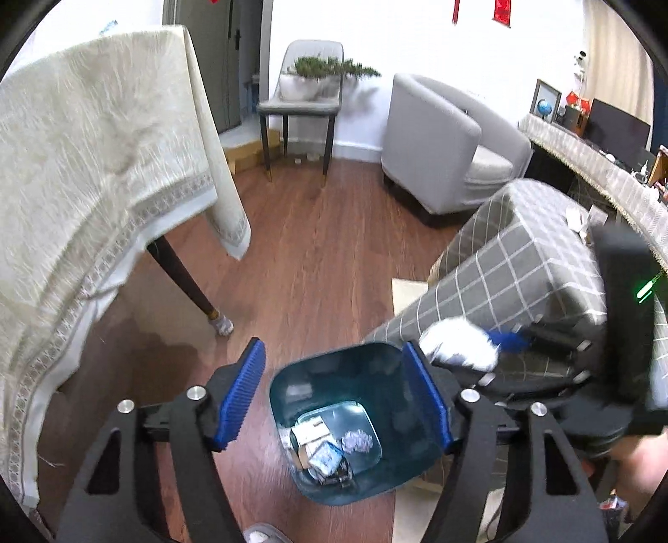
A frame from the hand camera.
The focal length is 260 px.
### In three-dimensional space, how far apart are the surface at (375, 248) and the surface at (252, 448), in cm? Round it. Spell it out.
Eighty centimetres.

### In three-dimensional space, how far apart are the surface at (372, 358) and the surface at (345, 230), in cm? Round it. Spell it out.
Seventy-two centimetres.

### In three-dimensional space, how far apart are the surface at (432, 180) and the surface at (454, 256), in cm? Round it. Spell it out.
Sixty-four centimetres.

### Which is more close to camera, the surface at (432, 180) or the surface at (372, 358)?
The surface at (372, 358).

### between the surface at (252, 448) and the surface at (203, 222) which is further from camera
The surface at (203, 222).

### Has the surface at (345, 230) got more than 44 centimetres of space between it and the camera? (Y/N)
Y.

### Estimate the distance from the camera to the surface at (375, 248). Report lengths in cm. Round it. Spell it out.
One hundred centimetres.

